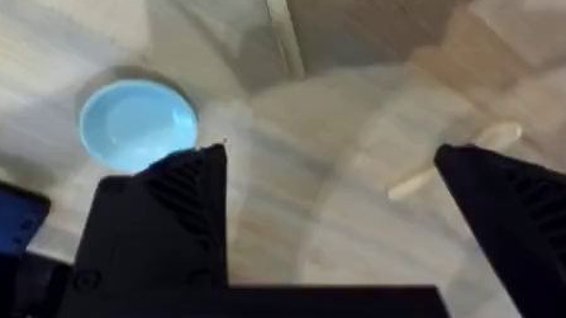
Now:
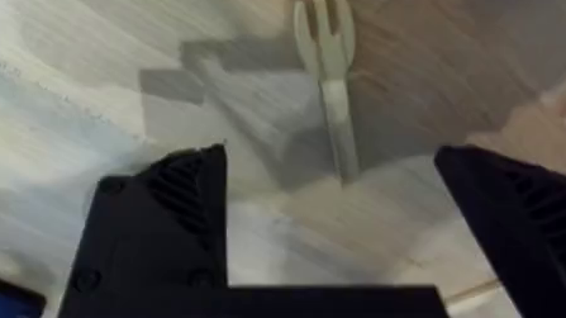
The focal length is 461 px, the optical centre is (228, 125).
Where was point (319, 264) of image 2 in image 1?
[281, 154]
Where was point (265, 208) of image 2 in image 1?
[228, 103]
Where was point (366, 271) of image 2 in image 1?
[322, 160]
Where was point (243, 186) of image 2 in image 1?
[211, 86]
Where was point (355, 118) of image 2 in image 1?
[294, 14]
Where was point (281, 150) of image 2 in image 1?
[237, 48]
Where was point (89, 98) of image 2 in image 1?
[70, 7]
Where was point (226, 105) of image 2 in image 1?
[184, 8]
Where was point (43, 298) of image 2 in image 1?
[48, 199]
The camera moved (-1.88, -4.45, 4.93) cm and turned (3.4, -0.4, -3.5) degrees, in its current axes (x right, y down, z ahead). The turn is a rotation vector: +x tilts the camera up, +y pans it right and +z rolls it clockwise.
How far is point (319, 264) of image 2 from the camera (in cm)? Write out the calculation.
Match in image 1: (281, 154)
Lens distortion: small
Corrected for the turn = (281, 154) rotated by (-3.4, 0.4, 3.5) degrees = (282, 185)
Disparity in y = 185 - 264 = -79 px
Pixels from centre = 185 - 125 = 60 px
Depth = (focal length · move down - pixels from centre · move ahead) / disparity = (461 · (-4.45) - 60 · 4.93) / (-79) = (-2051.45 - 295.8) / (-79) = -2347.25 / (-79) = 29.7 cm
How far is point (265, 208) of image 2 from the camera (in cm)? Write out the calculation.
Match in image 1: (228, 103)
Lens distortion: small
Corrected for the turn = (228, 103) rotated by (-3.4, 0.4, 3.5) degrees = (232, 130)
Disparity in y = 130 - 208 = -78 px
Pixels from centre = 130 - 125 = 5 px
Depth = (focal length · move down - pixels from centre · move ahead) / disparity = (461 · (-4.45) - 5 · 4.93) / (-78) = (-2051.45 - 24.65) / (-78) = -2076.1 / (-78) = 26.6 cm
